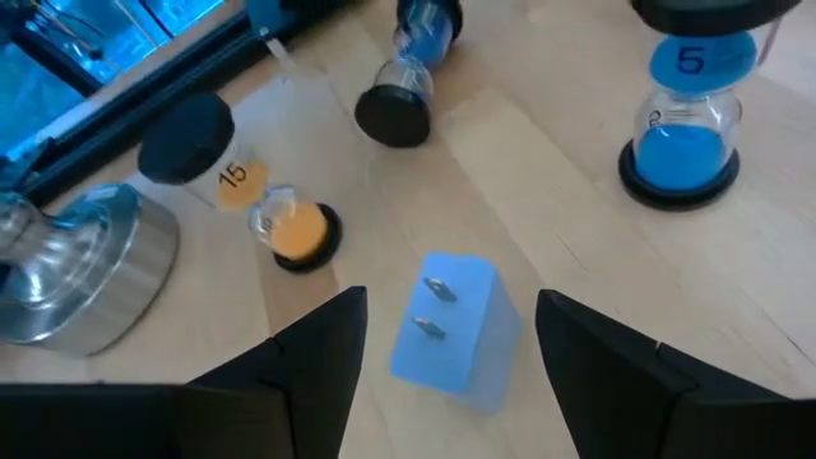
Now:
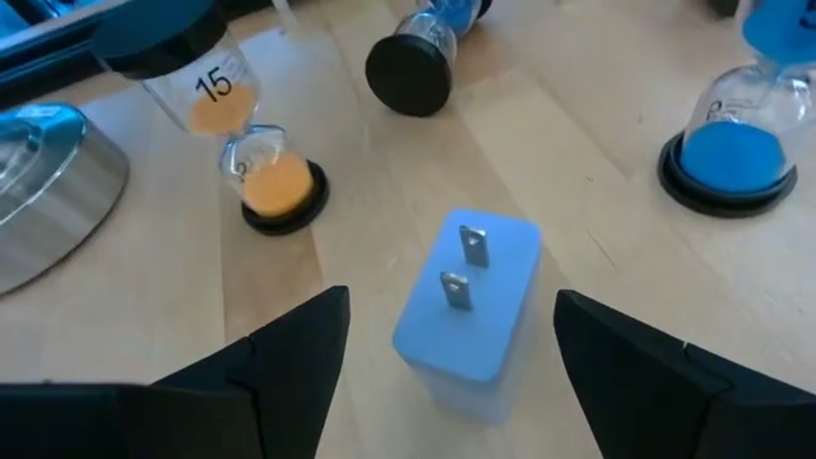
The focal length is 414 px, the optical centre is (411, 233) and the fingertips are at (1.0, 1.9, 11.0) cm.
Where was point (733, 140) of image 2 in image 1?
[677, 145]
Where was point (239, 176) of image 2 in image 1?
[266, 233]
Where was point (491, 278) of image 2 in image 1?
[457, 309]
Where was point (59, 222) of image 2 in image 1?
[136, 283]
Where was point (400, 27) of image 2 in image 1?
[381, 74]
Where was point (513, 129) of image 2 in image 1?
[490, 148]
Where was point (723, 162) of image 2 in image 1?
[672, 165]
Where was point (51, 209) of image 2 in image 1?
[128, 274]
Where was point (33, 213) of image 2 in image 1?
[116, 280]
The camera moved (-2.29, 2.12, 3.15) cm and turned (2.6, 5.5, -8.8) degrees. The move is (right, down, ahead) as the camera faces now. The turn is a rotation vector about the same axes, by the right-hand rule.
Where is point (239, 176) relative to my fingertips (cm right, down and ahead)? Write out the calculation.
Same point in image 1: (266, 233)
Lens distortion: small
Without the rotation = (266, 233) rotated by (-2.6, -5.5, 8.8) degrees = (220, 226)
Parallax in y = 226 − 176 = 50 px
Pixels from centre = 226 − 233 = -7 px
Depth = (focal length × move down − pixels from centre × move ahead) / parallax = (414 × 2.12 − (-7) × 3.15) / 50 = (877.68 − (-22.05)) / 50 = 899.73 / 50 = 18.0 cm
Right of the camera = (x − centre x) × depth / focal length = (239 − 411) × 18.0 / 414 = -7.5 cm
Down from the camera = (y − centre y) × depth / focal length = (176 − 233) × 18.0 / 414 = -2.5 cm
Offset = (right, down, depth) − fingertips = (-7.5, -2.5, 18.0) − (1.0, 1.9, 11.0) = (-8.5, -4.4, 7.0) cm
Between the fingers? no
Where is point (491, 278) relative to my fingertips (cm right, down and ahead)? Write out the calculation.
Same point in image 1: (457, 309)
Lens distortion: small
Without the rotation = (457, 309) rotated by (-2.6, -5.5, 8.8) degrees = (404, 331)
Parallax in x = 404 − 491 = -87 px
Pixels from centre = 404 − 411 = -7 px
Depth = (focal length × move right − pixels from centre × move ahead) / parallax = (414 × (-2.29) − (-7) × 3.15) / (-87) = (-948.06 − (-22.05)) / (-87) = -926.01 / (-87) = 10.6 cm
Right of the camera = (x − centre x) × depth / focal length = (491 − 411) × 10.6 / 414 = 2.0 cm
Down from the camera = (y − centre y) × depth / focal length = (278 − 233) × 10.6 / 414 = 1.2 cm
Offset = (right, down, depth) − fingertips = (2.0, 1.2, 10.6) − (1.0, 1.9, 11.0) = (1.0, -0.7, -0.4) cm
Between the fingers? yes
